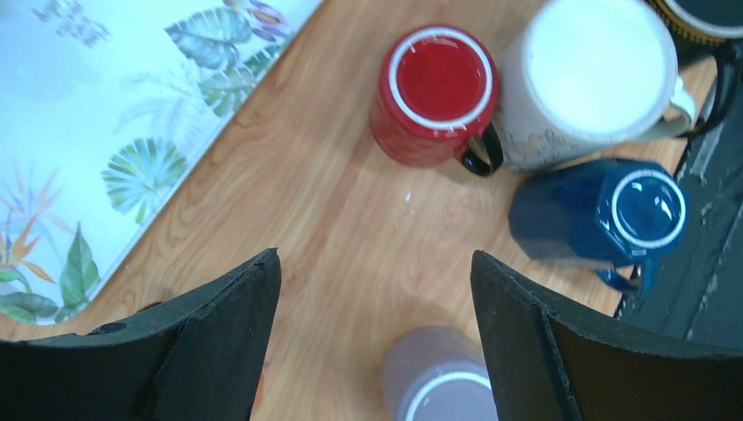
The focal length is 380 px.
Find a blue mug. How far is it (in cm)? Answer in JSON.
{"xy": [597, 214], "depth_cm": 22.7}
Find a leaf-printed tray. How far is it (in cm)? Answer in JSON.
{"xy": [130, 74], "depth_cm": 31.6}
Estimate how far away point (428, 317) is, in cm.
32.6
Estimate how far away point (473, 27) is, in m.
0.346
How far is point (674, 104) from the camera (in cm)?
25.3
